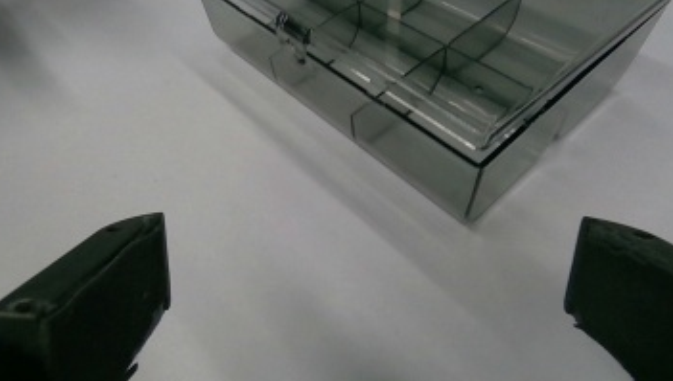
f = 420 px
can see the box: yes
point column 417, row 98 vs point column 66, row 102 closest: point column 417, row 98
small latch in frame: yes
